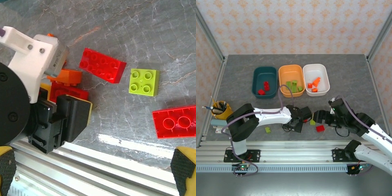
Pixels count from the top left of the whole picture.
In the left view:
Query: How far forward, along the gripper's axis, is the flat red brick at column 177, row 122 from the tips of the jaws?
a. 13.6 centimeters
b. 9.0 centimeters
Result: b. 9.0 centimeters
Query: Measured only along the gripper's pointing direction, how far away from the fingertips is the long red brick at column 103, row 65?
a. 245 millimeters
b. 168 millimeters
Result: b. 168 millimeters
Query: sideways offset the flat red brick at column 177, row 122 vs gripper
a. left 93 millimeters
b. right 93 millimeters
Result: b. right 93 millimeters
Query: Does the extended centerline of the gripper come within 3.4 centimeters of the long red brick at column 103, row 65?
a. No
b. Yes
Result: b. Yes
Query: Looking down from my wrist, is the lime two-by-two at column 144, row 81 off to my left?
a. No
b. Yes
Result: a. No
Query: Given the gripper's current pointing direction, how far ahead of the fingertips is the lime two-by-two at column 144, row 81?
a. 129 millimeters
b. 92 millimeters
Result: a. 129 millimeters
